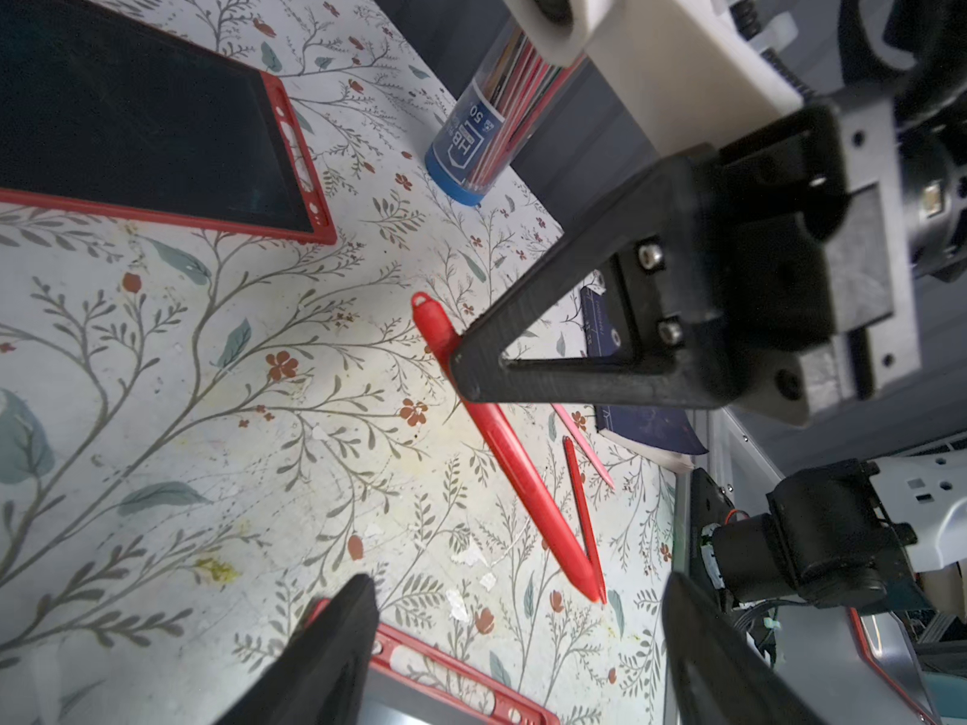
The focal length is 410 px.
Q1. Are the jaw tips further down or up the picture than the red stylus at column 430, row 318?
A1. down

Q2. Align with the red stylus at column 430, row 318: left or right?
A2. left

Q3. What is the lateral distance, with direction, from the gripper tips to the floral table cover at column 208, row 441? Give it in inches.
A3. left by 5.2 in

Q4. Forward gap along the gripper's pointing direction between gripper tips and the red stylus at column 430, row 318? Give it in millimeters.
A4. 46 mm

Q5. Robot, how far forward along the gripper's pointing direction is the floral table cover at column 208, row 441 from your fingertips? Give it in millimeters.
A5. 78 mm

